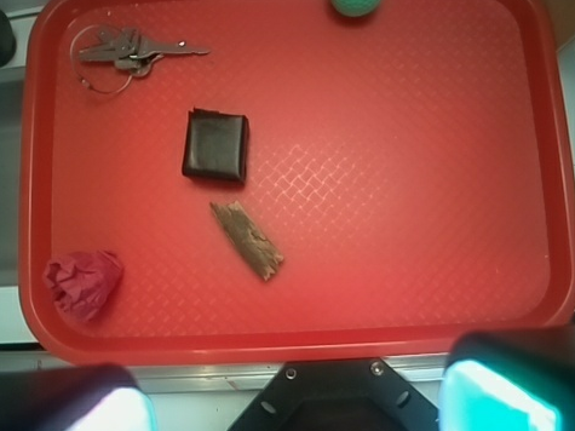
Q: Does this frame include the silver keys? (yes/no)
A: Yes.
Q: Need depth of the tray at pixel column 420, row 172 from the camera.
A: Approx. 11.8 inches.
Q: Estimate depth: the surface at column 472, row 53.
A: Approx. 12.5 inches.
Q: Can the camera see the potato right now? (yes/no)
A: No.
